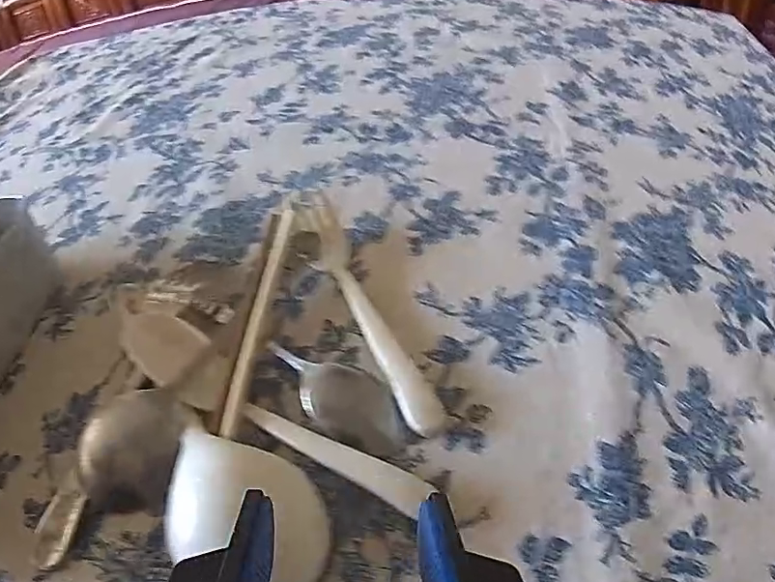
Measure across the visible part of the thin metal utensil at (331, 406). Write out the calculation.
Physical span ≈ 2.8 cm
Endpoints: (322, 430), (347, 366)
Apparent span = √((347 − 322)² + (430 − 366)²) = 69 px
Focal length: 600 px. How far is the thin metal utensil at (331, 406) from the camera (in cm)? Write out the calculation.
Distance = focal length × physical span ÷ apparent span = 600 × 2.8 ÷ 69 = 24.3 cm
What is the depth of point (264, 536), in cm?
11.2
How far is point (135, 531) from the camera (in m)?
0.212
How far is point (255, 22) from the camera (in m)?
0.589
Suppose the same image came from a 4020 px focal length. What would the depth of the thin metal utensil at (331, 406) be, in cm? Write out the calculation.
Distance = focal length × physical span ÷ apparent span = 4020 × 2.8 ÷ 69 = 163.1 cm
